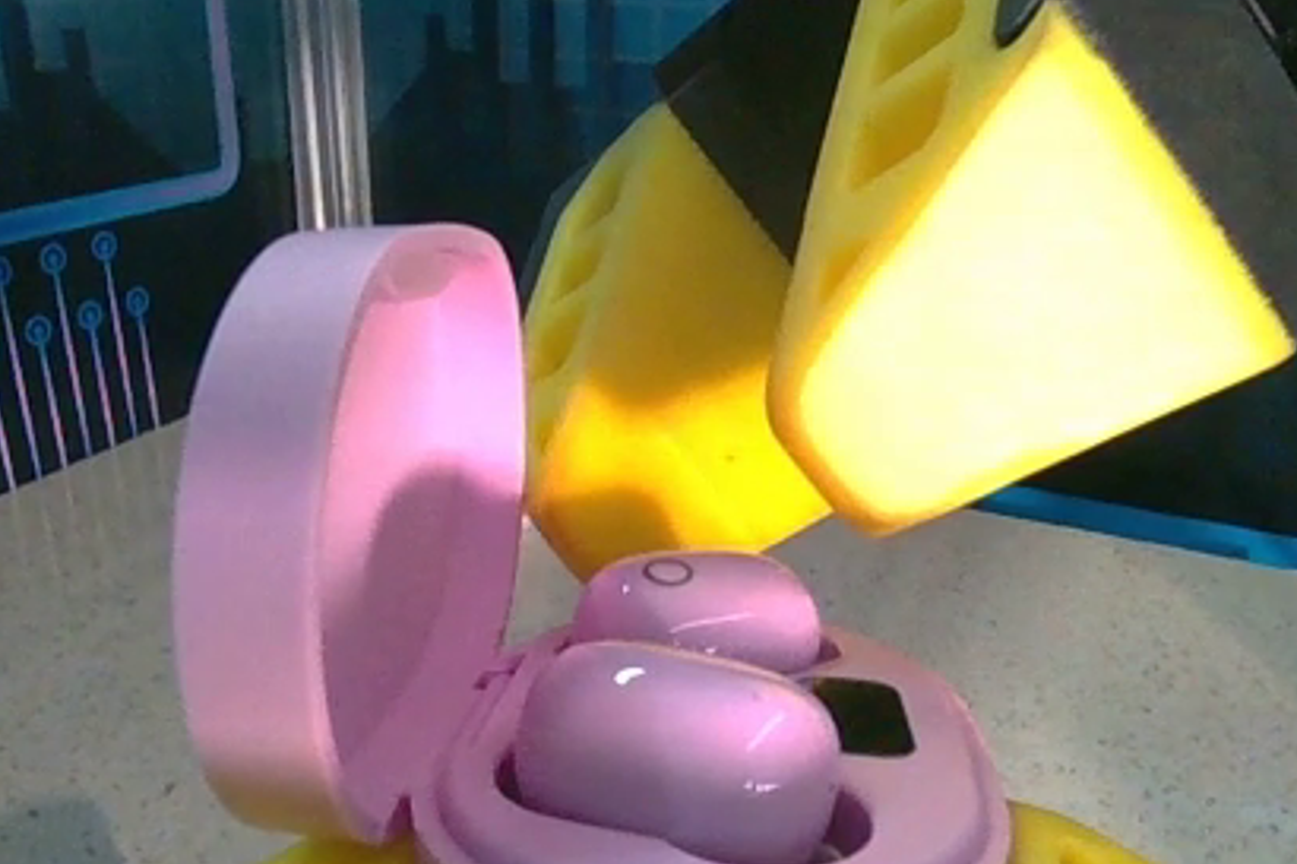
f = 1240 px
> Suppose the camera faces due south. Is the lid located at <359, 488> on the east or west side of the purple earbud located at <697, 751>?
East.
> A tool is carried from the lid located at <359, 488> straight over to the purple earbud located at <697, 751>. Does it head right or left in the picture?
Right.
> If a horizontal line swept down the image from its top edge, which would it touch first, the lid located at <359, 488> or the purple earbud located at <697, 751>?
The lid.
